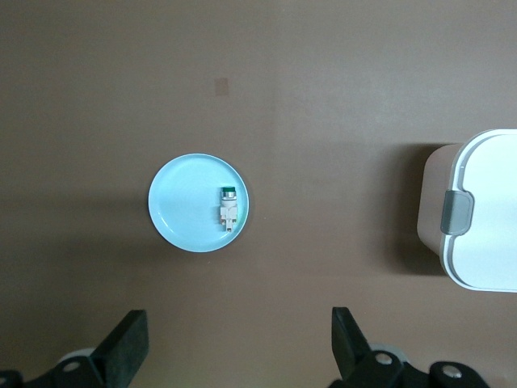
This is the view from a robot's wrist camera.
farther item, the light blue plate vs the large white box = The light blue plate
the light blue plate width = 18.8 centimeters
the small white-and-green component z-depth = 56.0 centimeters
